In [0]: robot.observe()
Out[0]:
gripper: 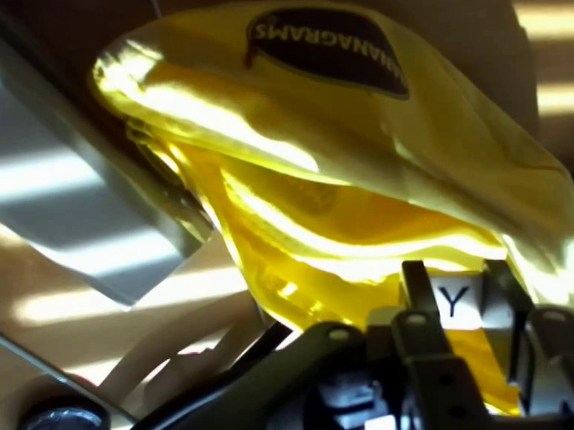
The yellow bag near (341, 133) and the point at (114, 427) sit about 0.149m from each other.
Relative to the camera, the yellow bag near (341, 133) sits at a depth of 0.143m.
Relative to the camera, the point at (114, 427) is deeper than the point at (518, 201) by 0.059m.
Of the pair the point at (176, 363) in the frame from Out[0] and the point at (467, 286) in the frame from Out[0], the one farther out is the point at (176, 363) in the frame from Out[0].
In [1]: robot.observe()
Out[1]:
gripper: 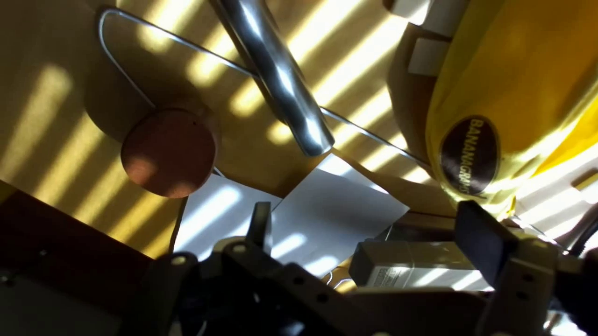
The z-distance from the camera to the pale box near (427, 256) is 0.230m.
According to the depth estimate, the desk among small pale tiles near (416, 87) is 0.203m from the camera.
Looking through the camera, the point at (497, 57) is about 0.166m away.
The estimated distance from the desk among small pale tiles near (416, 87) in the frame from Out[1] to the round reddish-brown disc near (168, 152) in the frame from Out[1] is 0.152m.
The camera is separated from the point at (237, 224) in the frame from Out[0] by 0.181m.
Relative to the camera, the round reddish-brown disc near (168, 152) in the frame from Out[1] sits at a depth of 0.204m.
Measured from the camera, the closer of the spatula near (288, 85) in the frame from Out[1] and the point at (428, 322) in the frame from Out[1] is the point at (428, 322) in the frame from Out[1].
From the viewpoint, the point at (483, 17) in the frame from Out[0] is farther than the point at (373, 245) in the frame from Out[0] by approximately 0.029m.
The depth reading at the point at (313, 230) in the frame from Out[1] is 0.274m.
